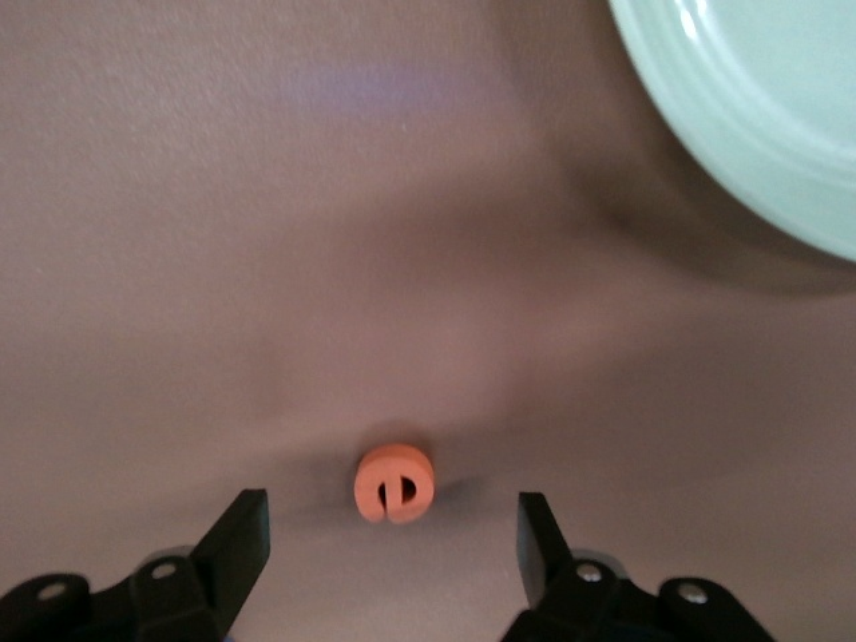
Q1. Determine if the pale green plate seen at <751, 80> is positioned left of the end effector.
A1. no

